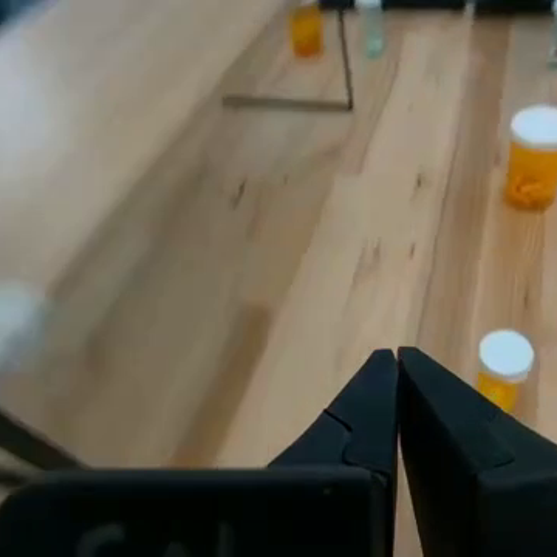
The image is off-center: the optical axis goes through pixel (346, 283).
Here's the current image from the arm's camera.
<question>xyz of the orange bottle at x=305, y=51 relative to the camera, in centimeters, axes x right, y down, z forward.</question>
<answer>(-4.9, -27.3, 58.8)</answer>
